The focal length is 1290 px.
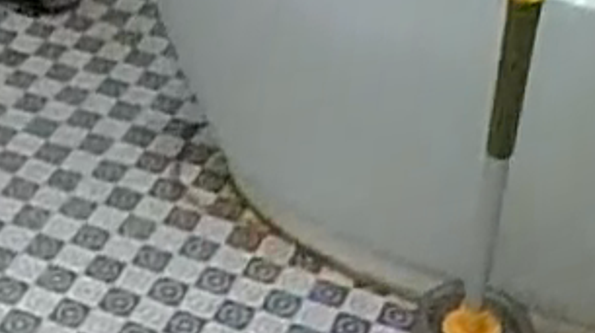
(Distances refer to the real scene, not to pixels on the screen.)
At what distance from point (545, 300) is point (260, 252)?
0.329 metres

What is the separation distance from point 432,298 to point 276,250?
21.4 cm

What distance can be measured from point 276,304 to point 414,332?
16.3cm

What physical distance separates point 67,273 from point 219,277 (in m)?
0.165

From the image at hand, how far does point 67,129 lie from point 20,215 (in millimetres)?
166

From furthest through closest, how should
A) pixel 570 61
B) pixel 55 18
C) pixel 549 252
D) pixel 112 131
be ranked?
pixel 55 18 → pixel 112 131 → pixel 549 252 → pixel 570 61

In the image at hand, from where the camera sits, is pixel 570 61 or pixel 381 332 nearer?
pixel 570 61

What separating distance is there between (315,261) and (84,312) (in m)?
0.264

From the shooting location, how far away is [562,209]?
1.205m

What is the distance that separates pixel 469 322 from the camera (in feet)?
4.047

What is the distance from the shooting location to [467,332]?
4.031ft

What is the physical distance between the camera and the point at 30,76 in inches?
66.35

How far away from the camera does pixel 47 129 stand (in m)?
1.587

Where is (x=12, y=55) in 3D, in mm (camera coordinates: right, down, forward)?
(-389, -153, 1736)

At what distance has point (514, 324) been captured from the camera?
1302mm

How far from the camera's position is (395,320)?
134.7 cm

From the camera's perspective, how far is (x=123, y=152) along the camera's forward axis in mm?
1596

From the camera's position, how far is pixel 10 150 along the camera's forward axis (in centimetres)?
155.4

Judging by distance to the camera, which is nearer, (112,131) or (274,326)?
(274,326)

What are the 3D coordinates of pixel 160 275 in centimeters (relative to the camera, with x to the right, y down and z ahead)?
(-15.0, 12.0, 141.1)

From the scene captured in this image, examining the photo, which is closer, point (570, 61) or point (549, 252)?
point (570, 61)

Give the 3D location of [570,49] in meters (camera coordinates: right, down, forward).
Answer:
(0.219, -0.094, 1.073)

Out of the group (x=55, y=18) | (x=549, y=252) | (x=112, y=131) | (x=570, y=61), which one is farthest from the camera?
(x=55, y=18)
